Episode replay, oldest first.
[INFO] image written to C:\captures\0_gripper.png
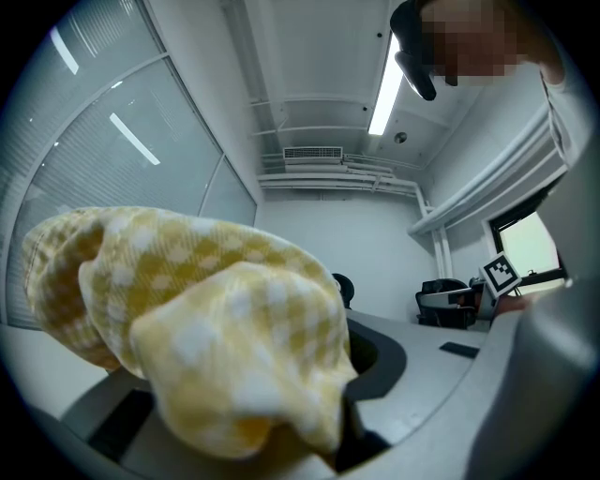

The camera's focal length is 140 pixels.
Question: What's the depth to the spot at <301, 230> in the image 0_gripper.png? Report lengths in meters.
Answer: 2.45 m.

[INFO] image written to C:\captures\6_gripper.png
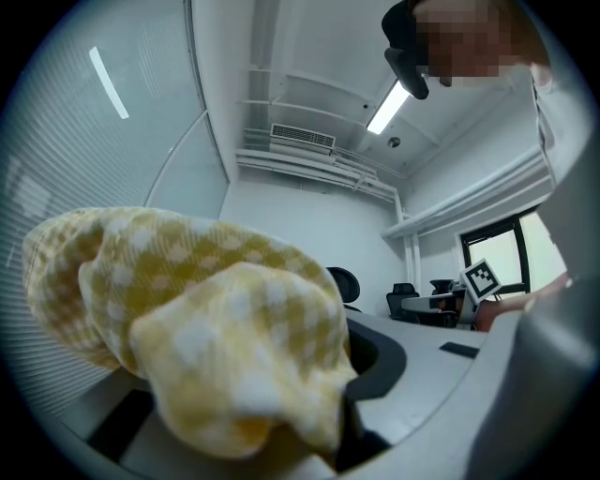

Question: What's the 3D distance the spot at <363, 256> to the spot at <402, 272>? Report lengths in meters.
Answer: 1.00 m.

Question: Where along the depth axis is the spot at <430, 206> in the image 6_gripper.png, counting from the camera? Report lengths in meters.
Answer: 1.88 m.

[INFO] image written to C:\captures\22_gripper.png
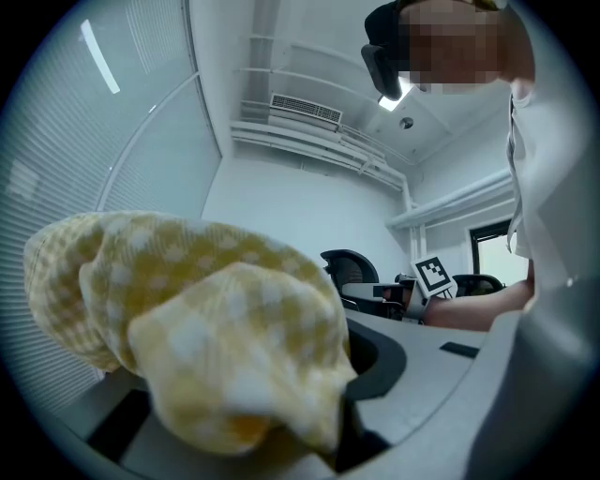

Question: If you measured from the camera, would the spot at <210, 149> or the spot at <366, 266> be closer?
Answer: The spot at <366, 266>.

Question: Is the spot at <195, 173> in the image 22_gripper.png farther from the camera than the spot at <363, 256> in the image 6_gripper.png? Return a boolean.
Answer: False

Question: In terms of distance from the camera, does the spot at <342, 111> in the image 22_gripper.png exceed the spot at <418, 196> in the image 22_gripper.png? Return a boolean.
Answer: False

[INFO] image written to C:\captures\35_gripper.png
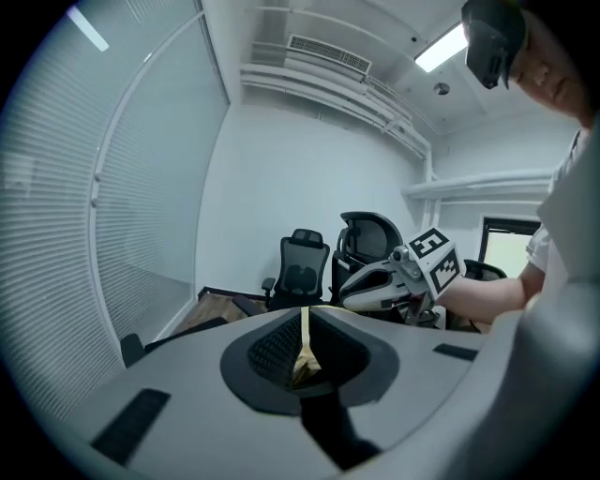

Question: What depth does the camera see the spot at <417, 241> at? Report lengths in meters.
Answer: 0.19 m.

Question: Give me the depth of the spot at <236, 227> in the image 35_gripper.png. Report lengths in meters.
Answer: 1.58 m.

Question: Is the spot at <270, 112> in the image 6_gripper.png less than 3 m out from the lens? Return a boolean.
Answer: True

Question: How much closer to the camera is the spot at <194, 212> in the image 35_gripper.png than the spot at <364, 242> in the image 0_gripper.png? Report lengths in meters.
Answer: 1.10 m.

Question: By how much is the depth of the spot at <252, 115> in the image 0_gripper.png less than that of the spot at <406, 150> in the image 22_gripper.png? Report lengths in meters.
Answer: 0.28 m.

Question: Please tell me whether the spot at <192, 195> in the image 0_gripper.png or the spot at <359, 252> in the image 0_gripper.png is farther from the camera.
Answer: The spot at <359, 252> in the image 0_gripper.png.

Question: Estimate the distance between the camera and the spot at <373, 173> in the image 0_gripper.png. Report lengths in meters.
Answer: 2.14 m.

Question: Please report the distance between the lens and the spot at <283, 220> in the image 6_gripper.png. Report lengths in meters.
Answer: 2.21 m.

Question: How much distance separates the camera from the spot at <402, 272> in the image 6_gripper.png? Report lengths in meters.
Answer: 2.43 m.

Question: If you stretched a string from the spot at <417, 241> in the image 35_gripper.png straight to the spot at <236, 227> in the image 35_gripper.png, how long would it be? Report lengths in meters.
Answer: 1.69 m.

